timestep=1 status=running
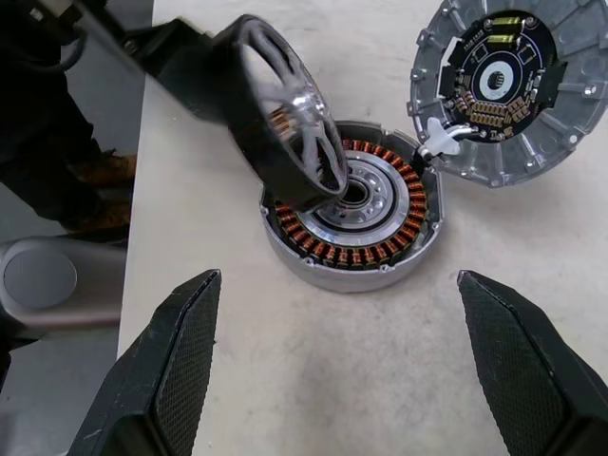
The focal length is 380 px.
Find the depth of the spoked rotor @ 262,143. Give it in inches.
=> 5.1 in
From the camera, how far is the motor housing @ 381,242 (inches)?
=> 6.7 in
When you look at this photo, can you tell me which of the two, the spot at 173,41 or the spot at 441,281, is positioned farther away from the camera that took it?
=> the spot at 441,281
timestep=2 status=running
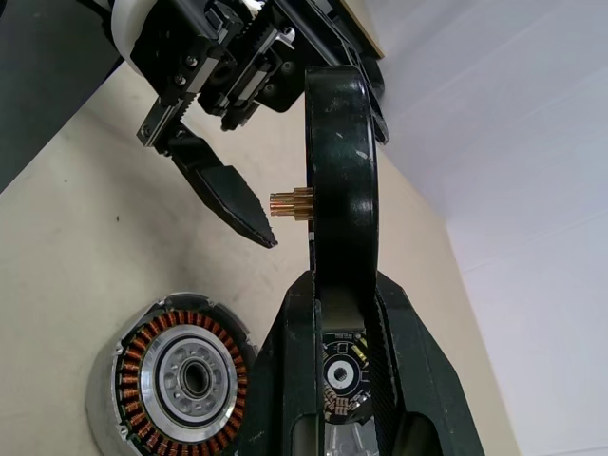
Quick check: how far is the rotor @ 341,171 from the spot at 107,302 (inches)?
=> 6.9 in
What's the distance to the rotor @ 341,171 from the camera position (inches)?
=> 3.2 in
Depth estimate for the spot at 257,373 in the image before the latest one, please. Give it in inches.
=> 6.5 in
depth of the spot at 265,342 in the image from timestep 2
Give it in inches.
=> 2.9 in
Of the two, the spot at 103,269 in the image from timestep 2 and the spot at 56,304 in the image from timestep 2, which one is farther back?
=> the spot at 103,269 in the image from timestep 2
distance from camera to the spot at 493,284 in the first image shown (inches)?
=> 3.7 in
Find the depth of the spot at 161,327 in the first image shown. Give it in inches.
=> 3.0 in
